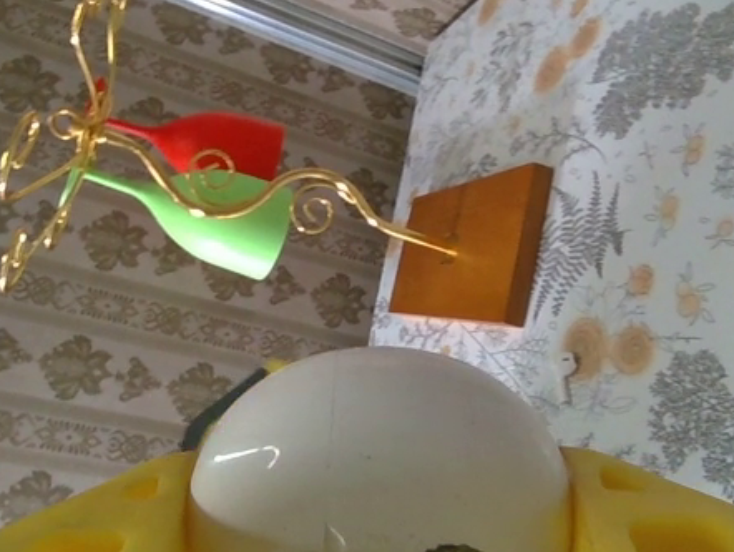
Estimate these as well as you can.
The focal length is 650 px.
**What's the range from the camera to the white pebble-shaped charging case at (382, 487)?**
The distance from the camera to the white pebble-shaped charging case at (382, 487) is 7.6 centimetres.

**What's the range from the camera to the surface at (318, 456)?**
The distance from the camera to the surface at (318, 456) is 7.8 centimetres.

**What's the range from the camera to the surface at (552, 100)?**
The distance from the camera to the surface at (552, 100) is 50.3 centimetres.

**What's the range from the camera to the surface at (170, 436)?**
The distance from the camera to the surface at (170, 436) is 72.2 centimetres.

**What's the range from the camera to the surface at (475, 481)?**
The distance from the camera to the surface at (475, 481) is 7.7 centimetres.

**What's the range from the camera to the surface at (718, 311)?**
The distance from the camera to the surface at (718, 311) is 31.6 centimetres.

